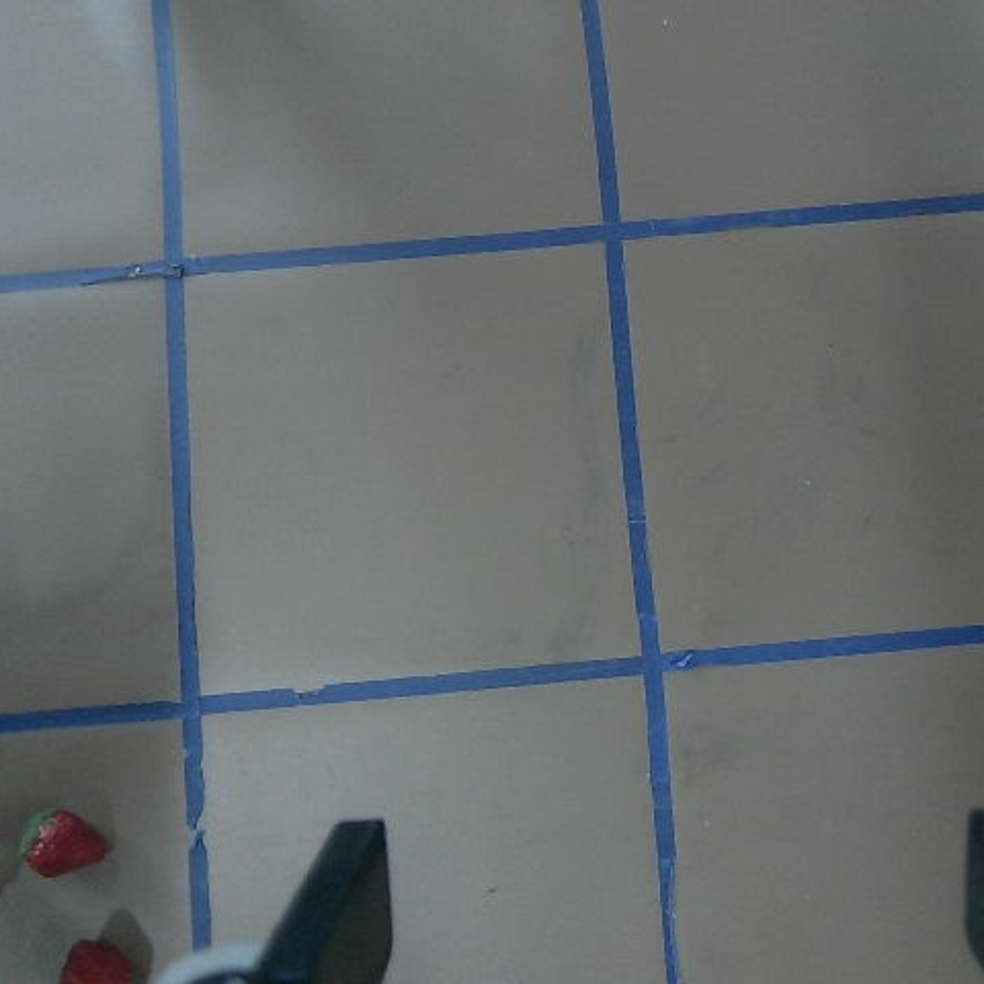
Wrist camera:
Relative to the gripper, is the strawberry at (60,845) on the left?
yes
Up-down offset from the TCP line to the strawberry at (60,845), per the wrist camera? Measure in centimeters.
down 15 centimeters
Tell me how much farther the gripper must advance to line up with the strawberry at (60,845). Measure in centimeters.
30 centimeters
